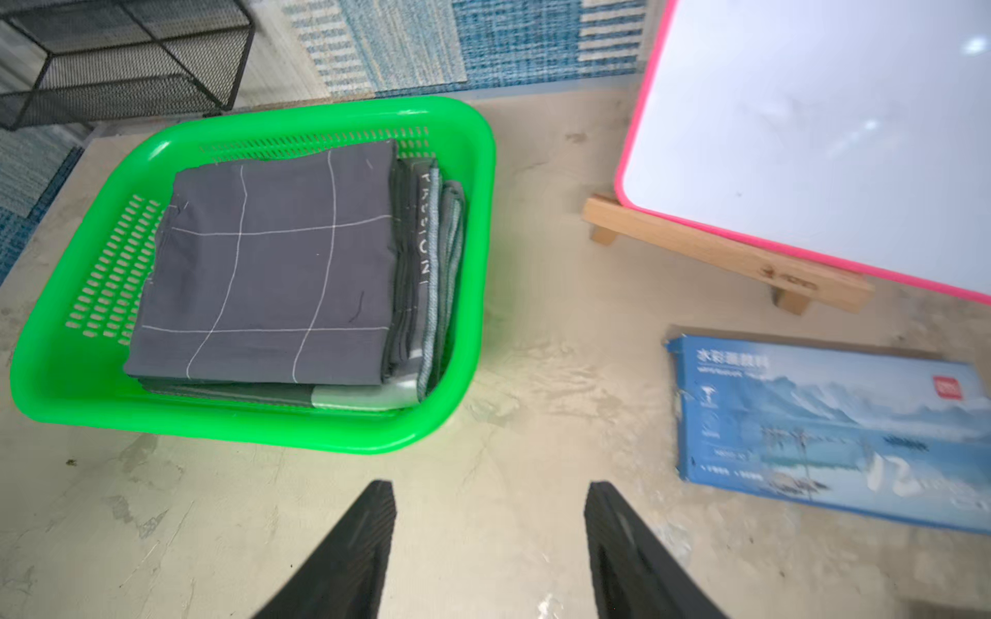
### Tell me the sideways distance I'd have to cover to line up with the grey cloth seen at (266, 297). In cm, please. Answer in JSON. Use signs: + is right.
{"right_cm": -19.8}

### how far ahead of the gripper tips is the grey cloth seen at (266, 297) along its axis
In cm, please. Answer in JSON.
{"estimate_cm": 21.2}

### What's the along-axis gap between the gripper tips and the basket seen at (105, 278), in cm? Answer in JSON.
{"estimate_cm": 23.1}

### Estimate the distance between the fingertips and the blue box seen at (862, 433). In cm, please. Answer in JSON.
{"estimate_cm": 28.5}

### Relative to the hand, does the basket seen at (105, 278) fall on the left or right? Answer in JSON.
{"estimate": "left"}

